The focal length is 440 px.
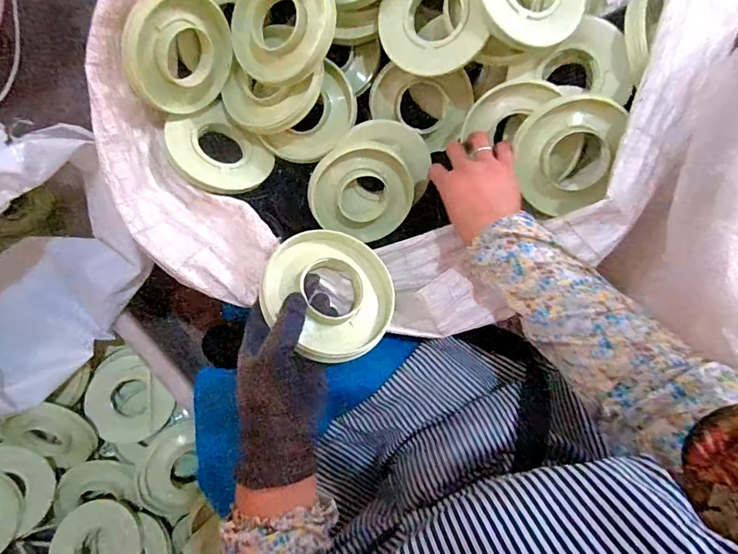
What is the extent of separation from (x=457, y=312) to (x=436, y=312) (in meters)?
0.02

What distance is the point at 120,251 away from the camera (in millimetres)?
564

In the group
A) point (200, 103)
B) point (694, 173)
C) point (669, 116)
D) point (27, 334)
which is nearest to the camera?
point (694, 173)

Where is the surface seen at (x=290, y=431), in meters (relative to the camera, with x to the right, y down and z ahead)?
(-0.063, 0.119, 0.355)

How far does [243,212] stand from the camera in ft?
1.58

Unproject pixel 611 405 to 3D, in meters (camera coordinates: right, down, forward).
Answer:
(0.203, 0.105, 0.391)

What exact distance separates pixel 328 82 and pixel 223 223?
217mm

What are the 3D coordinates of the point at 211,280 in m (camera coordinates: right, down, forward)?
(-0.166, 0.002, 0.454)

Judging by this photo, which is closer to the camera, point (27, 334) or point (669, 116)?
point (669, 116)

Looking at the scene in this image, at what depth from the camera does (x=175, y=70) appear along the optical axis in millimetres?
487

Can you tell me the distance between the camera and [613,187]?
17.06 inches

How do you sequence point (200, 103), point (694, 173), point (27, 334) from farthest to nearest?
1. point (27, 334)
2. point (200, 103)
3. point (694, 173)

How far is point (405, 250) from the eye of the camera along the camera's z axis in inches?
20.29

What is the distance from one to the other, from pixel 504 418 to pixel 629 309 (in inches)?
6.16

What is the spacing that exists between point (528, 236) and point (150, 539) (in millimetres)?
691

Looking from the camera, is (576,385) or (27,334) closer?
(576,385)

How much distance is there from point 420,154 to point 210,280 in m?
0.29

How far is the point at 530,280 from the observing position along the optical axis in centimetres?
42.0

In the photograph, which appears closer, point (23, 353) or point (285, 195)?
point (285, 195)

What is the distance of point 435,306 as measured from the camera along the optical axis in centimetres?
48.1

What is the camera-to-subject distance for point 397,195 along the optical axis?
0.55 m

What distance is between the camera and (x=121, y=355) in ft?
2.33

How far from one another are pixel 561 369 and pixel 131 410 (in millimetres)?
659
